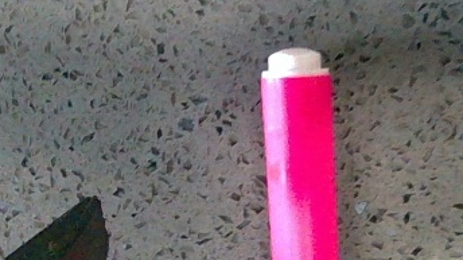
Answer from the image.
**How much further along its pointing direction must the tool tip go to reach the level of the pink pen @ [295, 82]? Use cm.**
Roughly 2.5 cm.

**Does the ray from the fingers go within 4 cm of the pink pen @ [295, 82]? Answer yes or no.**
yes

